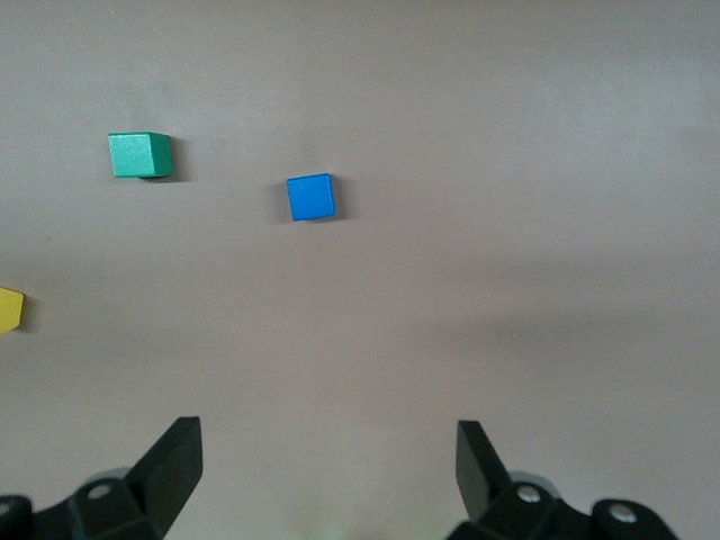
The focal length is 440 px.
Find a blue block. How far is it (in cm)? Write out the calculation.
Position in the image: (308, 191)
Edge pixels: (307, 175), (314, 219)
Size in the image = sqrt((314 - 307)^2 + (219 - 175)^2) = 45 px
Actual size: about 5.0 cm
Depth = focal length * actual size / size in the image = 440 * 5.0 / 45 = 48.9 cm
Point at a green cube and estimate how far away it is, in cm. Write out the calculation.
Position in the image: (141, 152)
Edge pixels: (139, 132), (141, 176)
Size in the image = sqrt((141 - 139)^2 + (176 - 132)^2) = 44 px
Actual size: about 5.0 cm
Depth = focal length * actual size / size in the image = 440 * 5.0 / 44 = 50.0 cm
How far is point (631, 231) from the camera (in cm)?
56.4
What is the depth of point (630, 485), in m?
0.642
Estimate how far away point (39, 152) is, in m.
0.538
